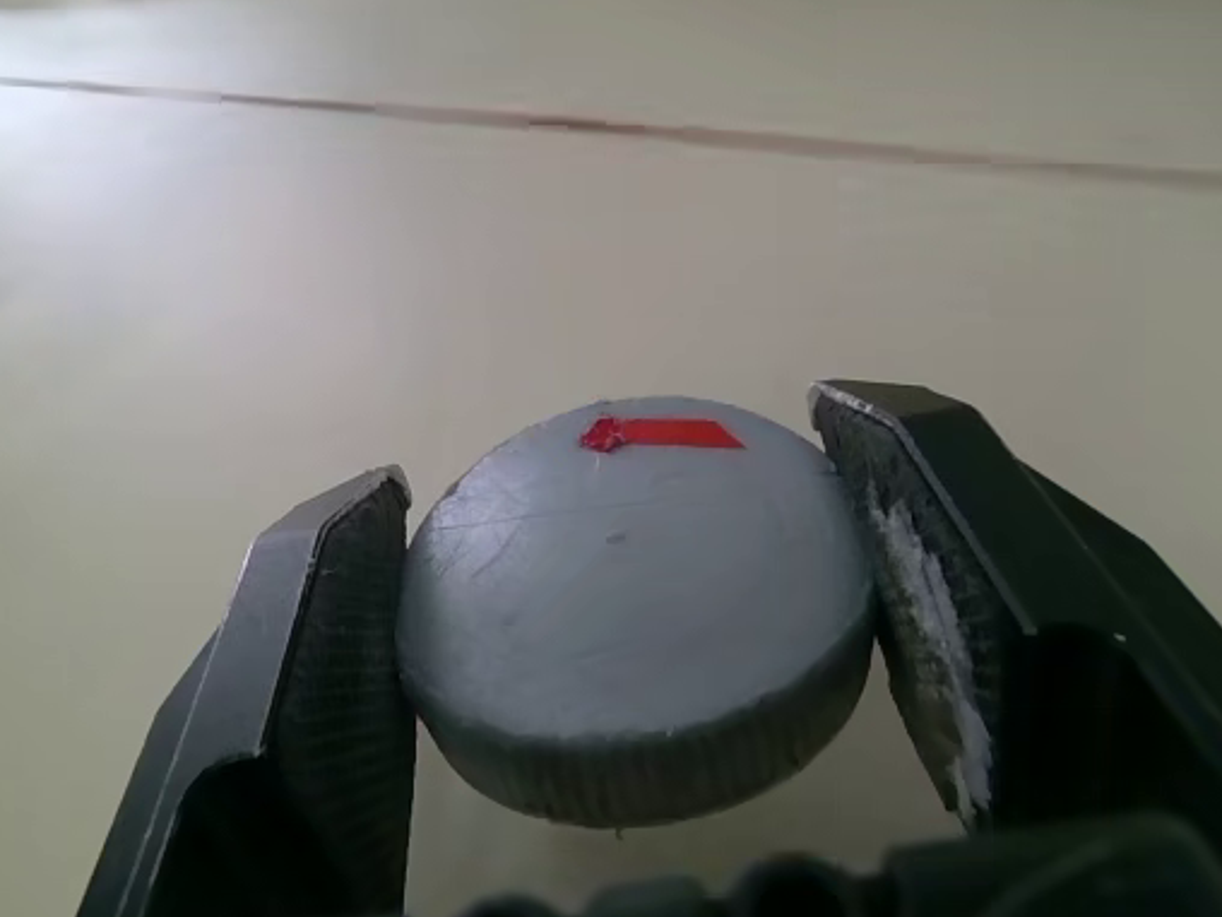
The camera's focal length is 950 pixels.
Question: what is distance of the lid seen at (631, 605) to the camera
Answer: 8.2 centimetres

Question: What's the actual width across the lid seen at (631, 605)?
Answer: 4.2 centimetres

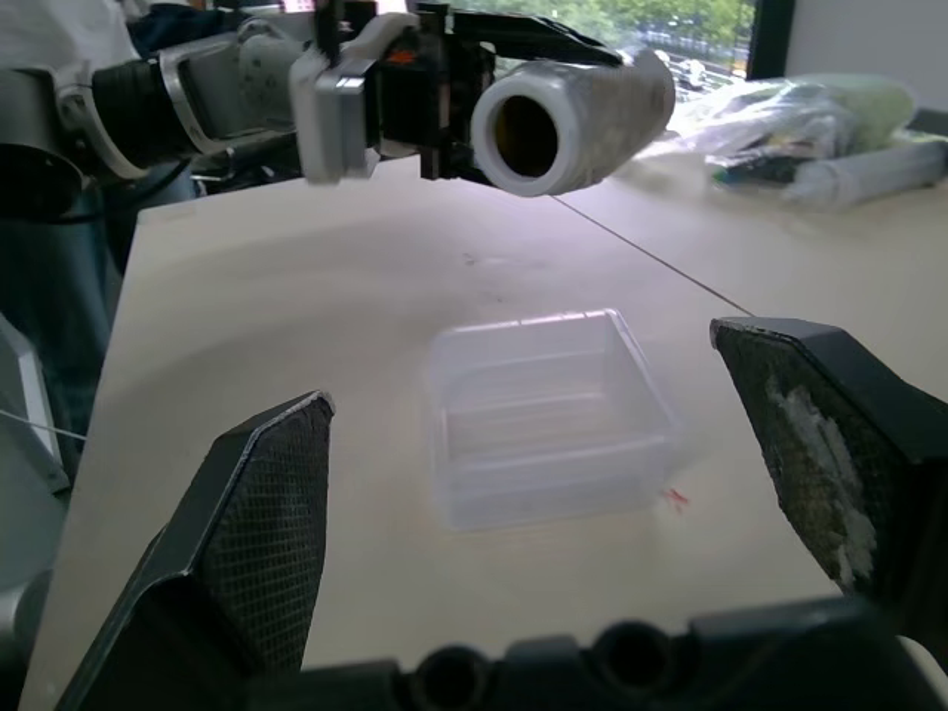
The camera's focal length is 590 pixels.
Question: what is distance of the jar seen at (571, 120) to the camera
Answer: 20.2 centimetres

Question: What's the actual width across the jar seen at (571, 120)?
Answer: 4.4 centimetres

